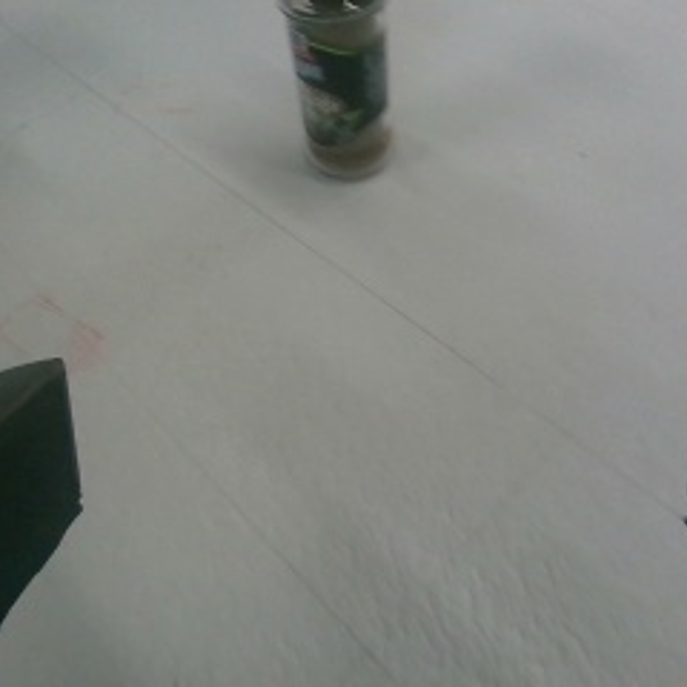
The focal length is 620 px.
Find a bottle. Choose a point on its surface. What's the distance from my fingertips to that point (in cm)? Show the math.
Where the fingertips would meet: pixel (374, 379), depth ~ 11.2 cm
Bottle: pixel (350, 78), depth ~ 23.5 cm
Ahead = object depth - fingertip depth = 23.5 - 11.2 = 12.3 cm
Right of the fingertips ~ 0.1 cm
Down from the fingertips ~ -10.7 cm
Straight-line distance = sqrt(ahead**2 + right**2 + down**2) = sqrt(12.3**2 + 0.1**2 + (-10.7)**2) = 16.3 cm
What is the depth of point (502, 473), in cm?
19.9
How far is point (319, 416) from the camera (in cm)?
21.8
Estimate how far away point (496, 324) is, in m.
0.230
